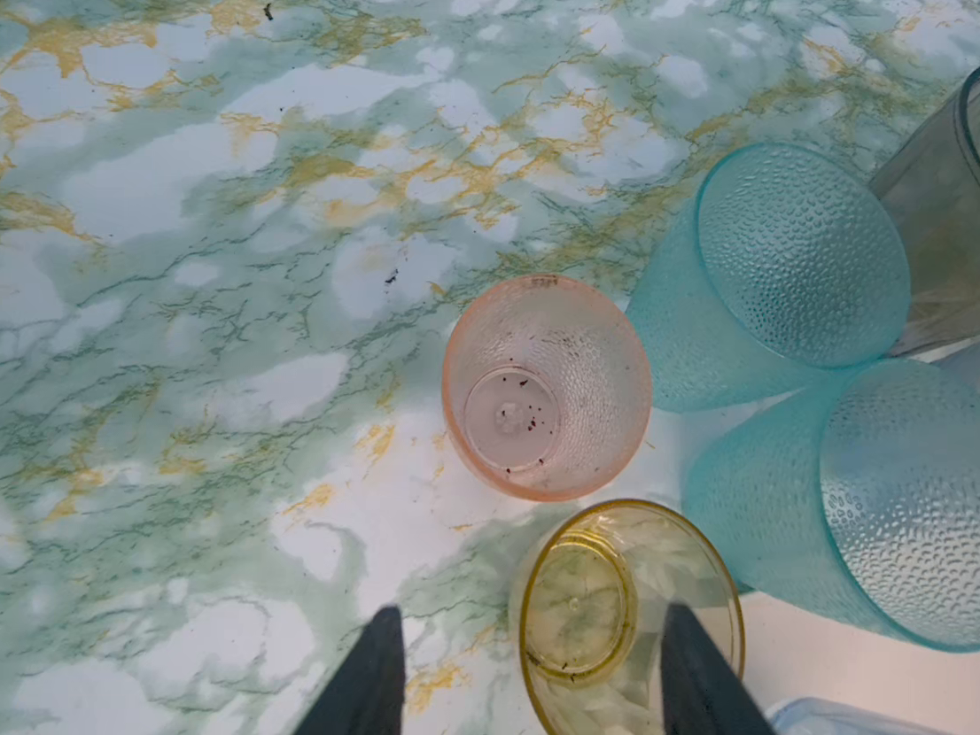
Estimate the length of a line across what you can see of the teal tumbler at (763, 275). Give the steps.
Actual span ≈ 7.6 cm
Opposite edges: (727, 157), (798, 387)
Apparent span = sqrt((798 - 727)^2 + (387 - 157)^2) = 241 px
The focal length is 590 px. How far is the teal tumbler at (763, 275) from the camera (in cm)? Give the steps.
Distance = focal length * actual span / apparent span = 590 * 7.6 / 241 = 18.6 cm
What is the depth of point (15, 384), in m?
0.239
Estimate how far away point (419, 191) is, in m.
0.305
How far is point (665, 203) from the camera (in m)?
0.334
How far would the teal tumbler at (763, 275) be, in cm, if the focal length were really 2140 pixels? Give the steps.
Distance = focal length * actual span / apparent span = 2140 * 7.6 / 241 = 67.5 cm
